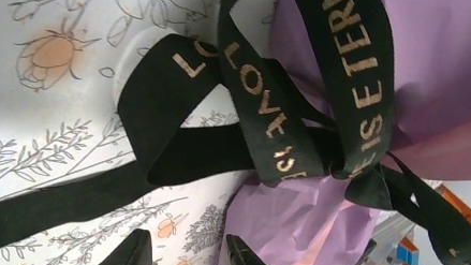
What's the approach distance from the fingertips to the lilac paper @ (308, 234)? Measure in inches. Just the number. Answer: 2.5
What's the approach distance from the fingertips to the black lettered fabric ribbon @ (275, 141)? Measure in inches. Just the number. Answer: 1.1
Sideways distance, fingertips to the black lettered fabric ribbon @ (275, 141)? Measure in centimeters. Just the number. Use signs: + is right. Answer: 3.1
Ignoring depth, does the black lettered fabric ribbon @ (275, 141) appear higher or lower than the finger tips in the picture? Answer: Higher
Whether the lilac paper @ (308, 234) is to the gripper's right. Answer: Yes
